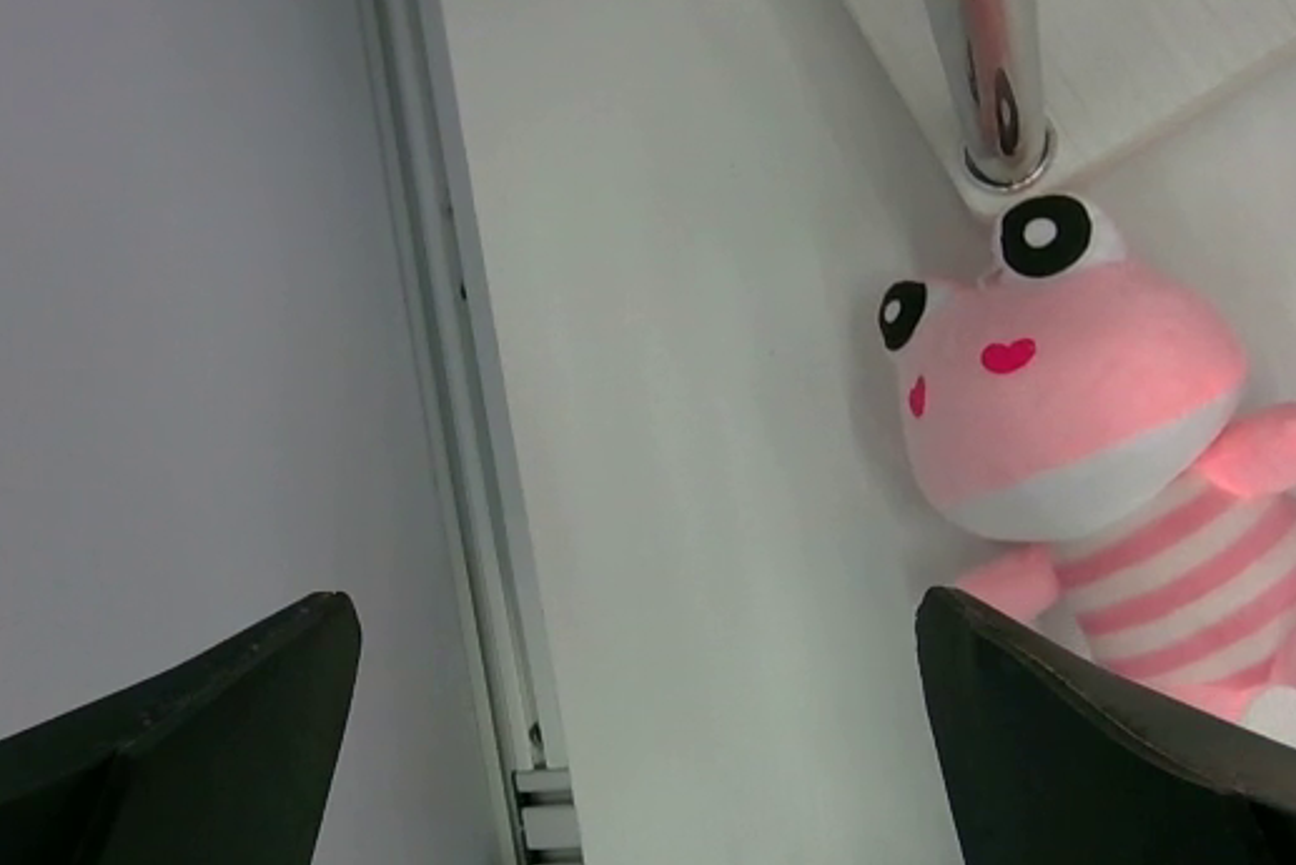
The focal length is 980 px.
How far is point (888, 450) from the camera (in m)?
0.41
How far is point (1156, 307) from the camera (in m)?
0.29
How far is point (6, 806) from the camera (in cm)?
7.1
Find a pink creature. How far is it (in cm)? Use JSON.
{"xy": [1074, 382], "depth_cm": 29.7}
